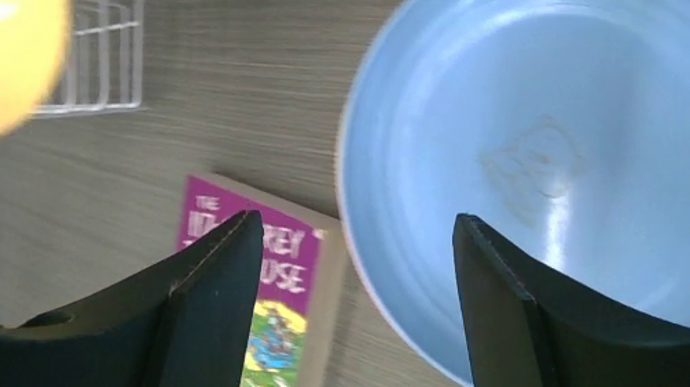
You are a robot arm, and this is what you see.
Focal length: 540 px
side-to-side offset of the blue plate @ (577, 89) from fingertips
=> 97 millimeters to the right to line up with the blue plate @ (577, 89).
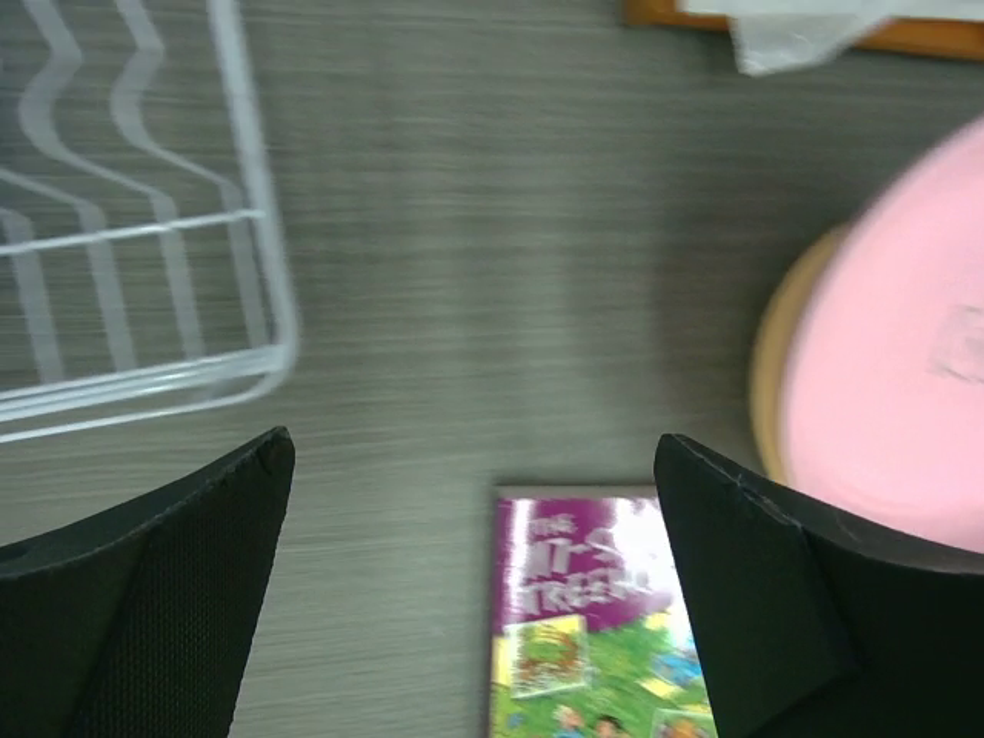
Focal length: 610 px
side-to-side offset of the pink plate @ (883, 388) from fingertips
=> 161 millimeters to the right to line up with the pink plate @ (883, 388).
